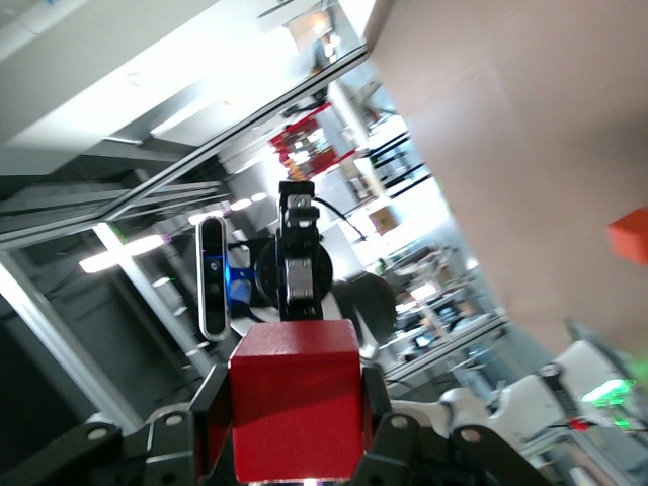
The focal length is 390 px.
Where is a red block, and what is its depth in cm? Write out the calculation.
Position in the image: (629, 232)
Edge pixels: (627, 214), (627, 259)
Size in pixels = 259 - 214 = 45 px
True size: about 6.1 cm
Distance from the camera = focal length * true size / size in pixels = 390 * 6.1 / 45 = 52.9 cm
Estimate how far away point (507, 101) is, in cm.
68.7
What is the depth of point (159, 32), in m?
2.434
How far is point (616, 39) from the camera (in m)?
0.420
